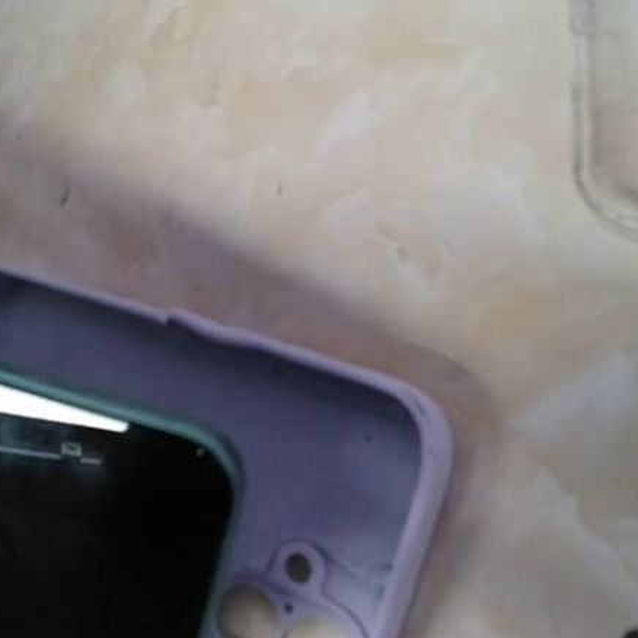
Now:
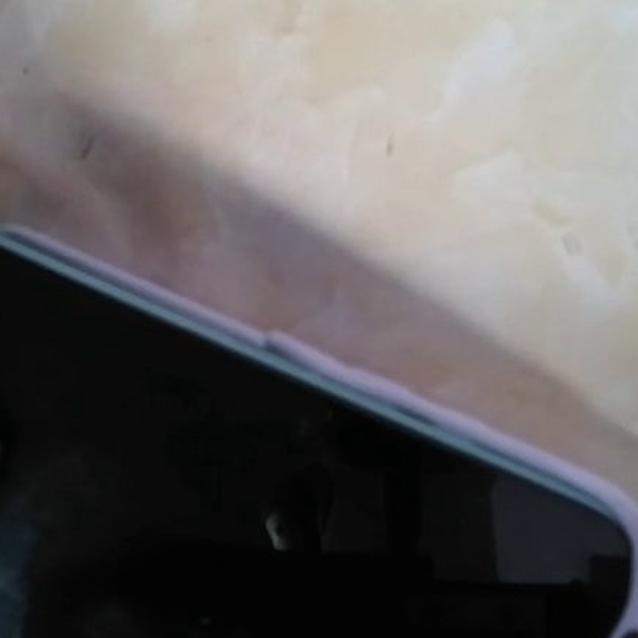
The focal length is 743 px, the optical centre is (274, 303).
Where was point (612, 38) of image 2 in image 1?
[438, 100]
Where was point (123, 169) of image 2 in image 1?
[91, 212]
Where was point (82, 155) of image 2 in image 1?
[61, 202]
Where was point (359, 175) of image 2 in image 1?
[258, 210]
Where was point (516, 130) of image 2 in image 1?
[367, 172]
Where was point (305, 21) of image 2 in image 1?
[224, 96]
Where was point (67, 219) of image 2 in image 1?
[50, 251]
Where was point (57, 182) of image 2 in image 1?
[42, 224]
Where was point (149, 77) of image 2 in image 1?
[111, 141]
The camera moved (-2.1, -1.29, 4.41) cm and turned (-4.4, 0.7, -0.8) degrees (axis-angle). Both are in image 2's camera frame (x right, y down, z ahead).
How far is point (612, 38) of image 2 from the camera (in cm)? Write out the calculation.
Match in image 1: (438, 100)
Lens distortion: too large to triangulate
Depth: about 11.3 cm
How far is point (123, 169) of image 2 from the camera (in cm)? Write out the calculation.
Match in image 1: (91, 212)
Lens distortion: small
Corrected for the turn = (91, 212) rotated by (4.4, -0.7, 0.8) degrees = (81, 150)
Parallax in x = 81 - 123 = -42 px
Pixels from centre = 81 - 274 = -193 px
Depth = (focal length * move right - pixels from centre * move ahead) / parallax = (743 * (-2.1) - (-193) * 4.41) / (-42) = (-1560.3 - (-851.13)) / (-42) = -709.17 / (-42) = 16.9 cm
